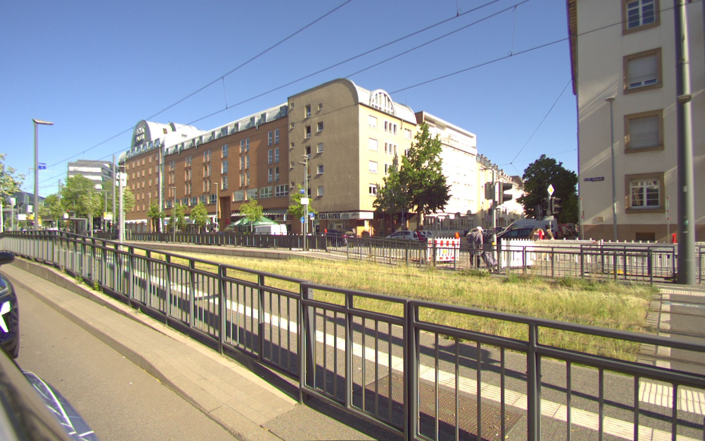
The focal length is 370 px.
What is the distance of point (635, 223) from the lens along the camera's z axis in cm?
1946

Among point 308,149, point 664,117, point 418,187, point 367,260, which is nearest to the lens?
point 367,260

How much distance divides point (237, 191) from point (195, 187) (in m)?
15.2

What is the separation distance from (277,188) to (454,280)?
50095 mm

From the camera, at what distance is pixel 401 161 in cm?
4960

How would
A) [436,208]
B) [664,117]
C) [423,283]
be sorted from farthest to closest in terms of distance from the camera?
[436,208], [664,117], [423,283]

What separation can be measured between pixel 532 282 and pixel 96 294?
10.1 m

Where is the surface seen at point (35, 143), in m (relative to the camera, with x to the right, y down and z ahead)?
(-10.56, -2.51, 12.42)

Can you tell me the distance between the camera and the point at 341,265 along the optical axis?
14033 millimetres

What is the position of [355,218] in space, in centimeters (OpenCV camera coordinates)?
(96, -8, 4328)

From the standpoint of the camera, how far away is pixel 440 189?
1736 inches

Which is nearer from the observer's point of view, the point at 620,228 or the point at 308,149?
the point at 620,228

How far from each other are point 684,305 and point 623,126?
16842 millimetres

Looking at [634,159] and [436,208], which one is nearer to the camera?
[634,159]

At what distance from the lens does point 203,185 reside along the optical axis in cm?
6971

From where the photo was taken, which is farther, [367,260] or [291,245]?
[291,245]

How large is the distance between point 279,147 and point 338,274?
44.8 meters

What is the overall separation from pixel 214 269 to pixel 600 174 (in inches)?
815

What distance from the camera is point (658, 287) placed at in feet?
27.6

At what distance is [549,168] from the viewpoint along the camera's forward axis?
53223mm

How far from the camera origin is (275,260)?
17476 millimetres

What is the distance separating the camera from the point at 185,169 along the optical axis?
7491cm

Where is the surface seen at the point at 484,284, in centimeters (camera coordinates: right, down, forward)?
(361, 165, 959)
